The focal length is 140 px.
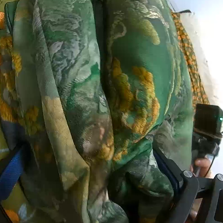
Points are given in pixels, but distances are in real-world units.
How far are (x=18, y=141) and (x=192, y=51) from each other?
5.524 feet

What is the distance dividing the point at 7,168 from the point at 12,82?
0.216 feet

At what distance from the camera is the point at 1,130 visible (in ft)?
0.297

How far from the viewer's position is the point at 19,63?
0.079 m

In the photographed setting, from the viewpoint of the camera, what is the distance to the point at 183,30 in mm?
1216

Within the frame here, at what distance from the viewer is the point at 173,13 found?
4.147 feet

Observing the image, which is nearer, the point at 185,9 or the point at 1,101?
the point at 1,101

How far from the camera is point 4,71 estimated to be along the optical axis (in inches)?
3.35

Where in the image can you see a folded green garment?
[78, 64]

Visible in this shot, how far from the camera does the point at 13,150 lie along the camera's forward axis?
83 mm

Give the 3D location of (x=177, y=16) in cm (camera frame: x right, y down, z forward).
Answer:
(103.2, -132.3, 147.4)

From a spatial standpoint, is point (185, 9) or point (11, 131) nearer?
point (11, 131)

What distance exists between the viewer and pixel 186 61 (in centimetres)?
128.6

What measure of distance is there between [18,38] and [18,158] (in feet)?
0.297

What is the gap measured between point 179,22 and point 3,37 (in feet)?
5.682

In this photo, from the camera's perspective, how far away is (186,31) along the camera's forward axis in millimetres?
1447

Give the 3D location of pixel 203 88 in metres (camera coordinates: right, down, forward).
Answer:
(1.103, -0.248, 1.347)
